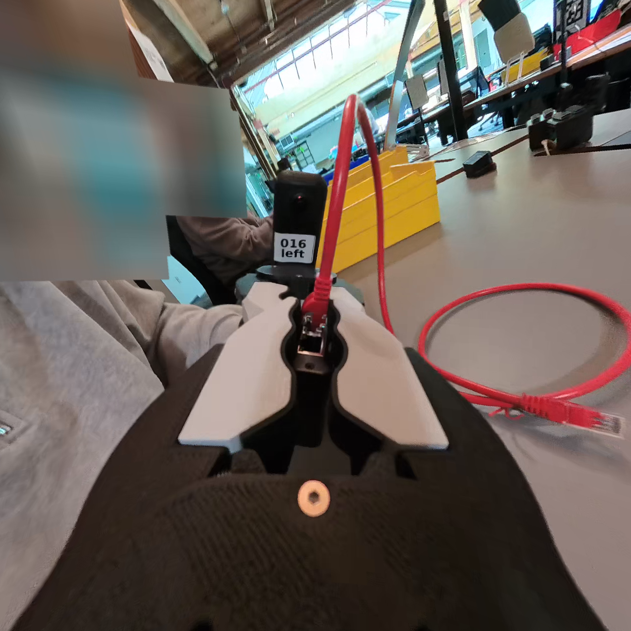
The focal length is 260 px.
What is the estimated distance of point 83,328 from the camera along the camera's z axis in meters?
0.25

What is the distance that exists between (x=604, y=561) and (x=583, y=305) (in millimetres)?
177

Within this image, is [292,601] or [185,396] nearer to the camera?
[292,601]

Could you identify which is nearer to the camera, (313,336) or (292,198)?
(313,336)

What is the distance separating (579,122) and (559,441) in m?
0.60

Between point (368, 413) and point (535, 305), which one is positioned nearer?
point (368, 413)

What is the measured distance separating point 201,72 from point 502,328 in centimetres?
663.2

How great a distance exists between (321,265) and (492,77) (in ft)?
18.68

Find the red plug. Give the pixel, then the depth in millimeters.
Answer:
(315, 307), 128 millimeters

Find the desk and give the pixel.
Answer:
[529, 222]

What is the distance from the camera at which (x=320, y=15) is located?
4.57m

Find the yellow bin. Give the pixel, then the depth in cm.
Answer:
(392, 211), 46.2 cm

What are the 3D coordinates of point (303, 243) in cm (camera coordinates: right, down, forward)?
(-1.1, -6.9, 25.3)

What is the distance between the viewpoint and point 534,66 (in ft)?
6.42

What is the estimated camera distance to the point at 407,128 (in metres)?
3.76

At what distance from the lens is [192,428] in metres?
0.07

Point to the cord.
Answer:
[344, 164]

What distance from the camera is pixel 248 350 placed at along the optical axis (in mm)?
92

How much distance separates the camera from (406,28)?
85.8 centimetres

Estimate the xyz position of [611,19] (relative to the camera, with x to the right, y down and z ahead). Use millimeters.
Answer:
(1759, -1761, 1573)

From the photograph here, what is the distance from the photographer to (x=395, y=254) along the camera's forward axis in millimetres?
458
